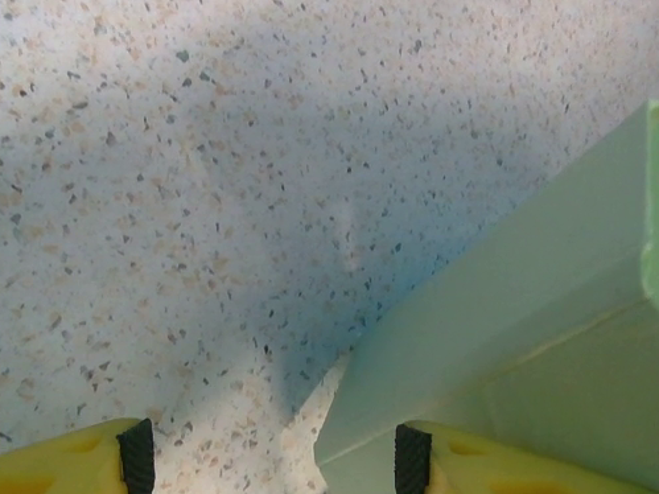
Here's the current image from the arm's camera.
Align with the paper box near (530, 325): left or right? right
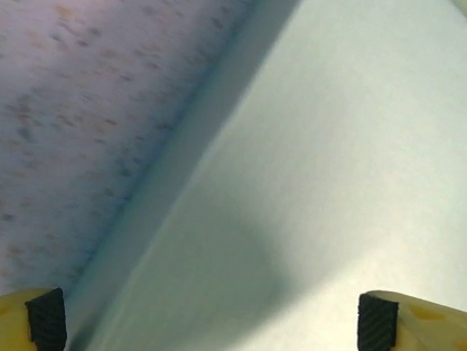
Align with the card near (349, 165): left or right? right
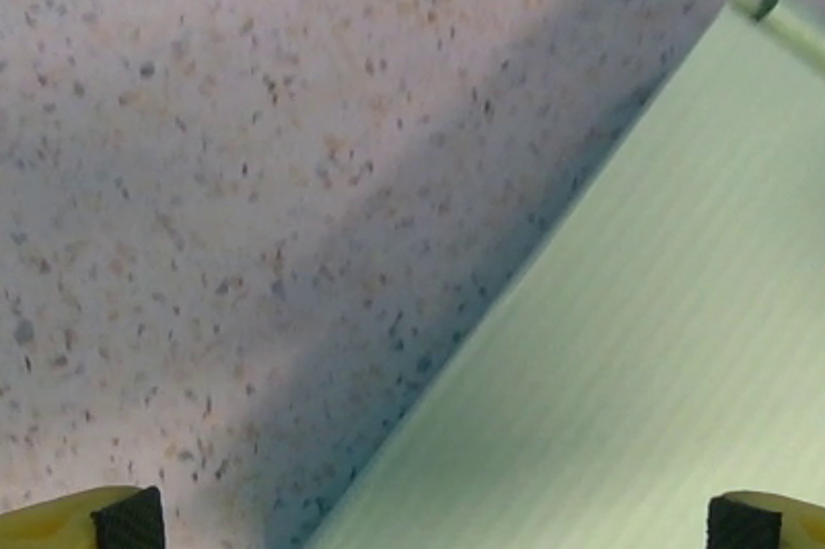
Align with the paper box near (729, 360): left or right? right
